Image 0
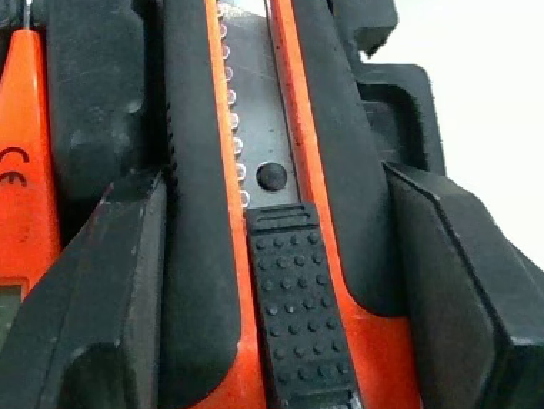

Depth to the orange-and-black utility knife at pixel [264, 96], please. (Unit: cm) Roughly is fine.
10
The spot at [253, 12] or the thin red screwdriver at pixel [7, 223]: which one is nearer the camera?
thin red screwdriver at pixel [7, 223]
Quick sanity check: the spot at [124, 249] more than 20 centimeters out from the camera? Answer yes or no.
no
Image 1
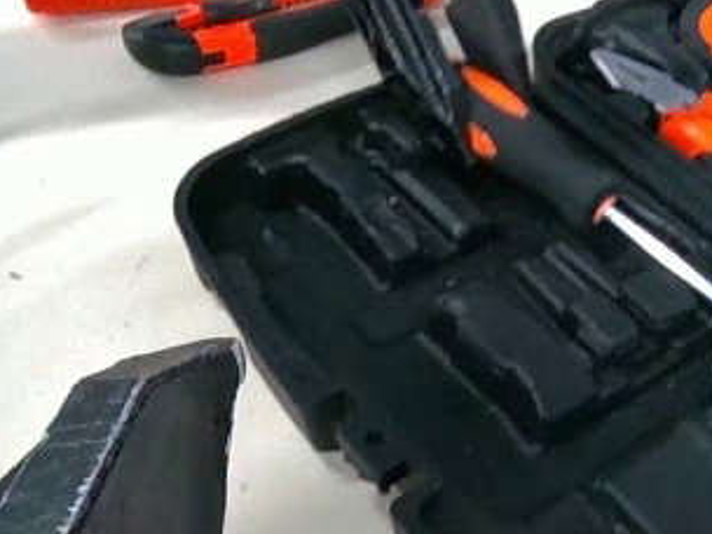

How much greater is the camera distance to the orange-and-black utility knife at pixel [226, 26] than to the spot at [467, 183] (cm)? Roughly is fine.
7
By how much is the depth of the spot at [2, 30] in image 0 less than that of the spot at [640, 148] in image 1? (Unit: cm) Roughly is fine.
21
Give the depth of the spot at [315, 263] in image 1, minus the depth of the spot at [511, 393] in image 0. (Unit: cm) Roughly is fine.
22
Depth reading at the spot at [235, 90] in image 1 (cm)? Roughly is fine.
37
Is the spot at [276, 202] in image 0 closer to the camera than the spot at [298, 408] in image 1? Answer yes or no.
yes
